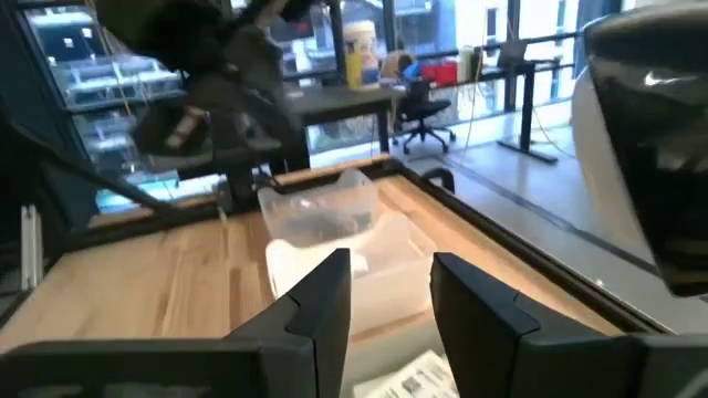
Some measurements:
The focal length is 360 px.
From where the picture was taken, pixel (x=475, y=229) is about 24 inches away.
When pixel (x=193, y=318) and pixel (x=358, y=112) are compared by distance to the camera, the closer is pixel (x=193, y=318).
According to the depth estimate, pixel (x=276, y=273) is 17 inches from the camera.
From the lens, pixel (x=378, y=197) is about 30 inches away.
